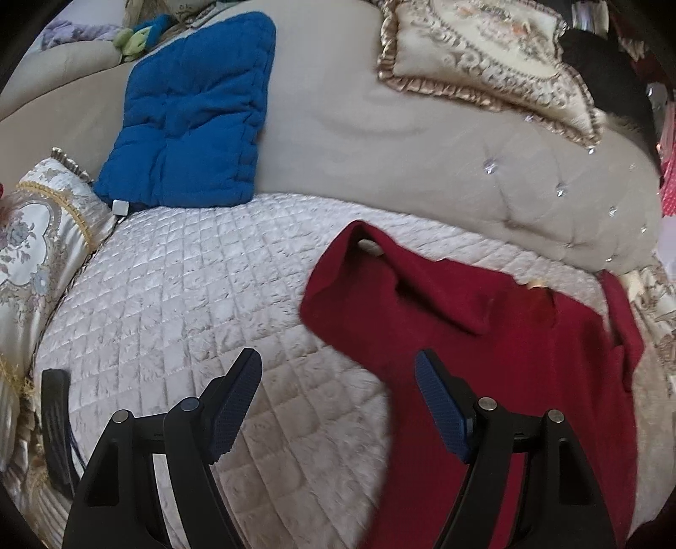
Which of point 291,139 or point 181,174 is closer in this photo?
point 181,174

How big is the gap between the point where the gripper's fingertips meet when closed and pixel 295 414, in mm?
97

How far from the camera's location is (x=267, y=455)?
0.159 metres

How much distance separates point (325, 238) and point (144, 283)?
0.272 meters

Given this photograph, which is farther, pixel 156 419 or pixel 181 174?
pixel 181 174

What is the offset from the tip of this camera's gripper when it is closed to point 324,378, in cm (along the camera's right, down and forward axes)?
(-1.2, 4.8, 8.6)

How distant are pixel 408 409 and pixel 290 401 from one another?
0.315 ft

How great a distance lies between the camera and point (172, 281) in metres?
0.289

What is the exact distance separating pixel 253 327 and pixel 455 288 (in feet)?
0.735

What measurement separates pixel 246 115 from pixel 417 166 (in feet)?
1.076

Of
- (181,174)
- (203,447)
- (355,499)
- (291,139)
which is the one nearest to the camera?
(203,447)

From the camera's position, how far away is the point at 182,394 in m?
0.185

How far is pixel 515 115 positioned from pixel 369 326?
45.6cm

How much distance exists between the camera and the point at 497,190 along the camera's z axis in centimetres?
38.1

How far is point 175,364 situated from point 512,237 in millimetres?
574

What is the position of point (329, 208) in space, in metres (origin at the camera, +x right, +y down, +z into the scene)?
(-0.017, -0.136, 0.458)

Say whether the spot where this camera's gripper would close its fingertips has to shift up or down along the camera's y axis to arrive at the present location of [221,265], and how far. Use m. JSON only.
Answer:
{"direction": "up", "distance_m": 0.059}

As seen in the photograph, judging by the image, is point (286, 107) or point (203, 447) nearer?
point (203, 447)

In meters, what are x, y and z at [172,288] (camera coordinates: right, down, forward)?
(-0.210, 0.006, 0.280)

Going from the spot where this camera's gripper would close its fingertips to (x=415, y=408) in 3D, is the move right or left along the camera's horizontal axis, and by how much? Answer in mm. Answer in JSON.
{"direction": "right", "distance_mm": 61}

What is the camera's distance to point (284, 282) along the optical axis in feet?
0.993

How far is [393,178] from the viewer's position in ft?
1.459

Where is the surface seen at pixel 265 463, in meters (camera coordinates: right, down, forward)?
(-0.055, 0.134, 0.153)

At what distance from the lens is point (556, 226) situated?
1.184 ft

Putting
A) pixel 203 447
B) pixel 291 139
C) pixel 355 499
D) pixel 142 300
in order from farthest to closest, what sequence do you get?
pixel 291 139 > pixel 142 300 > pixel 355 499 > pixel 203 447

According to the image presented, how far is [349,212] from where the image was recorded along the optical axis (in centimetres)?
45.3

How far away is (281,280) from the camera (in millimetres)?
305
